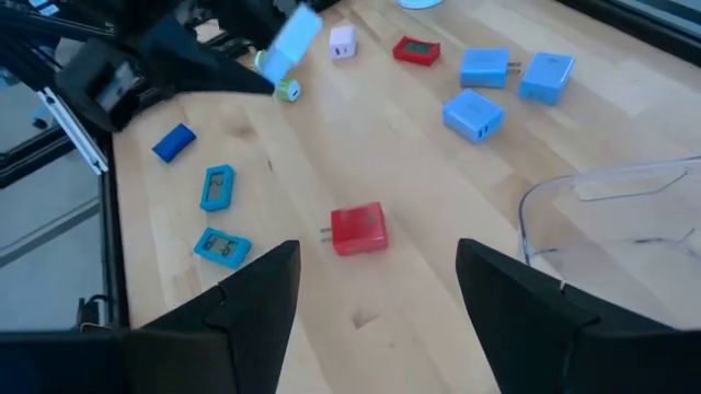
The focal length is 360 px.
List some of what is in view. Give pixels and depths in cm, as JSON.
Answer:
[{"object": "red block", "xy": [356, 231], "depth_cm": 37.3}]

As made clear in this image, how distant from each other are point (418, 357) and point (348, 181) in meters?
0.215

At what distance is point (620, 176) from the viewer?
1.172ft

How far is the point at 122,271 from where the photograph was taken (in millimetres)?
465

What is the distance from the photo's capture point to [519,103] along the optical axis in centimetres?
43.8

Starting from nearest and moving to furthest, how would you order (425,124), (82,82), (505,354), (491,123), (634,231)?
(505,354) → (82,82) → (634,231) → (491,123) → (425,124)

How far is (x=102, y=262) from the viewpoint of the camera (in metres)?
0.477

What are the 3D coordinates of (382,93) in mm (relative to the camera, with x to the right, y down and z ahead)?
(48, -146, 511)

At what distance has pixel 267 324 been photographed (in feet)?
0.251

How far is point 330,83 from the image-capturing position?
0.552 m

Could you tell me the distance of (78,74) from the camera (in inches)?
7.43

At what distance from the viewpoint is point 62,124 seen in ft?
1.864

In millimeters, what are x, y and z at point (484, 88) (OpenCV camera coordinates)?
(178, -140, 465)

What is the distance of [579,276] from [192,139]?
545 mm

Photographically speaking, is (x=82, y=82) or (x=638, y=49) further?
(x=638, y=49)

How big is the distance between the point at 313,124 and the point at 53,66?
16.92 inches

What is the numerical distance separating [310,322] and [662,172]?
381 mm

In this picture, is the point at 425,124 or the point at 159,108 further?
the point at 159,108
